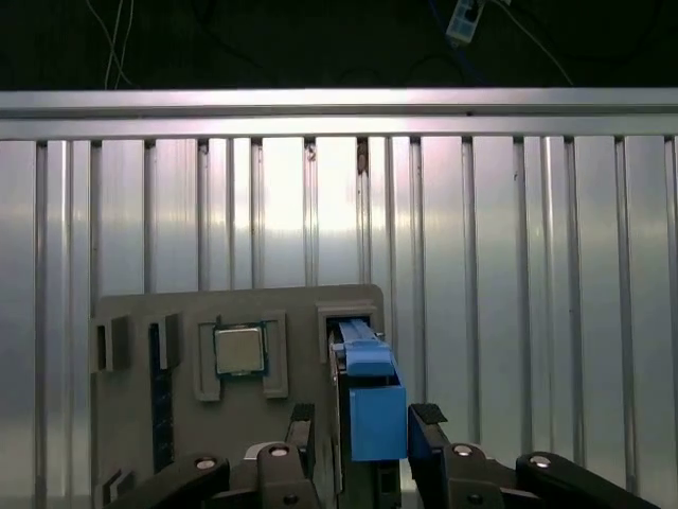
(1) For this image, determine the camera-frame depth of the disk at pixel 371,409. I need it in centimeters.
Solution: Around 15.2 cm.
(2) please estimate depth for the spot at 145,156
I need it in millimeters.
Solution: I'd estimate 318 mm.
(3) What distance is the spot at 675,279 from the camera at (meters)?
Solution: 0.322 m or so.
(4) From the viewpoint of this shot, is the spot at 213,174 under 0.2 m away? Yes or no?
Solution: no
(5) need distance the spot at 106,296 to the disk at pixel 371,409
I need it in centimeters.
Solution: They're about 23.4 cm apart.
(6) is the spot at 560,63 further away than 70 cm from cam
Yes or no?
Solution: yes
